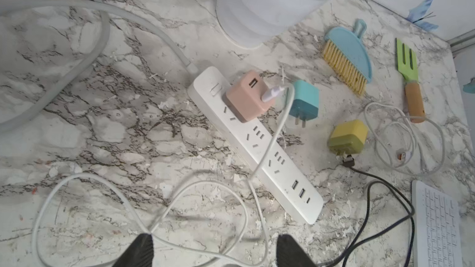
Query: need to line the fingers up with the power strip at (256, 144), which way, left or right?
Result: right
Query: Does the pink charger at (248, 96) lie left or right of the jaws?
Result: right
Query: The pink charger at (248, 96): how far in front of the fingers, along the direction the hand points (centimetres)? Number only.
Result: 13.4
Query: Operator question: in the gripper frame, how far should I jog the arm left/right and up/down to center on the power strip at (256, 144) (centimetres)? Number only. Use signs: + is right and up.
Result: (5.3, -4.7)
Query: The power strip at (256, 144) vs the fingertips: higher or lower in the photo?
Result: higher
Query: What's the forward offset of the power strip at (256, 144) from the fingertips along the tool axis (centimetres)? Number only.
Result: 15.2
